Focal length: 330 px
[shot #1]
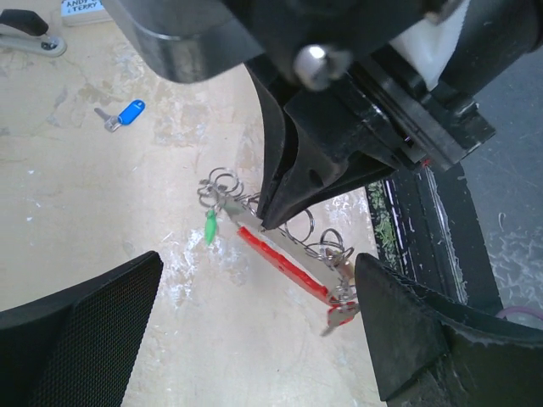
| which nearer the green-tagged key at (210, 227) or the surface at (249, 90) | the green-tagged key at (210, 227) |
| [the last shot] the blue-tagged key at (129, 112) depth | 0.50 meters |
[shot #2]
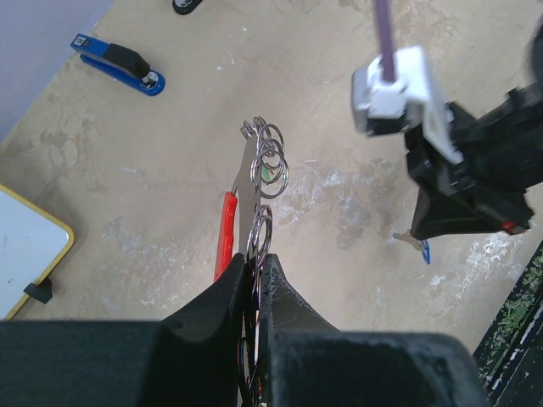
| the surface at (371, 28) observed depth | 0.46 meters |
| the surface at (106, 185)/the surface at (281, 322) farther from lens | the surface at (106, 185) |
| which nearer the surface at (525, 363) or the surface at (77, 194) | the surface at (525, 363) |
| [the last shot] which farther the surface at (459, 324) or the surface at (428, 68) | the surface at (459, 324) |
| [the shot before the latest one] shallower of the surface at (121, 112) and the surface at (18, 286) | the surface at (18, 286) |
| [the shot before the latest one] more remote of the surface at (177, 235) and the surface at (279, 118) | the surface at (177, 235) |
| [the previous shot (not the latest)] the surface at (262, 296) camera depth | 0.42 meters |
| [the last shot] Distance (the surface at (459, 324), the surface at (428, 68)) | 0.30 meters |
